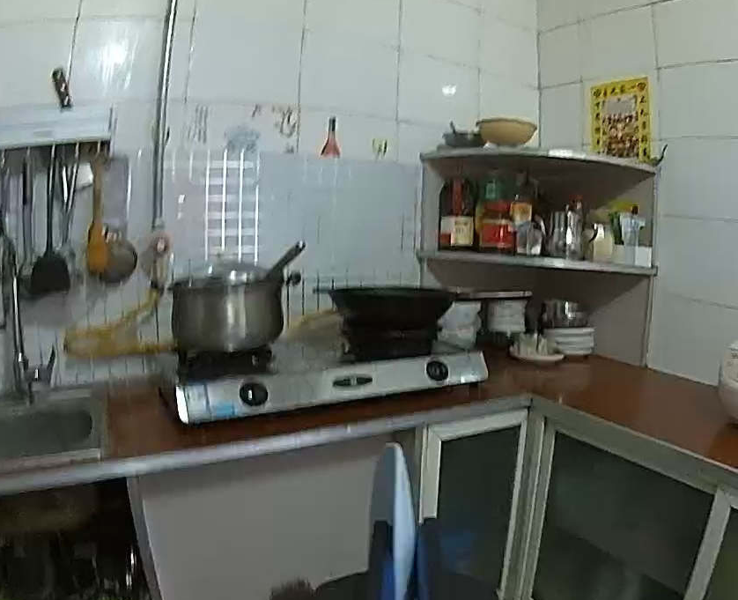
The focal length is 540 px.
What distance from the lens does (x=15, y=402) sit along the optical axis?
3.648 feet

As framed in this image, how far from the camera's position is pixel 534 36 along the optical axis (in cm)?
192.3

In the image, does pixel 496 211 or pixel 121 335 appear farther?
pixel 496 211

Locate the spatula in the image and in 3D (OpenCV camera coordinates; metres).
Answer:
(398, 493), at (0.006, 0.042, 0.112)

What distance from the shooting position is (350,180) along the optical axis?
1.631 m

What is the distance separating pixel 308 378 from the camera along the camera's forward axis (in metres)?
1.057

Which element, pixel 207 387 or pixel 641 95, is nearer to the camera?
pixel 207 387

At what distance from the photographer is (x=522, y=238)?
1.582 metres

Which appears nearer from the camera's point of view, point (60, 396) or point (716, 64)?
point (60, 396)

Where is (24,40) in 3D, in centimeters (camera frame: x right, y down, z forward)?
(-91.9, -73.9, 112.3)

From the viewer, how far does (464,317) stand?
1666mm

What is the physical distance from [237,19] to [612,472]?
154.7cm

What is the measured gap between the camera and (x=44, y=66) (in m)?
1.164

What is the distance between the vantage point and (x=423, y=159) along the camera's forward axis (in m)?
1.728

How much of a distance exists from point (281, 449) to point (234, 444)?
5.70 inches

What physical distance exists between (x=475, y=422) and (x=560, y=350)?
0.615 metres

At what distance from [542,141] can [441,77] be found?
19.00 inches

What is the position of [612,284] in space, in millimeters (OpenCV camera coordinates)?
(805, -74, 1685)
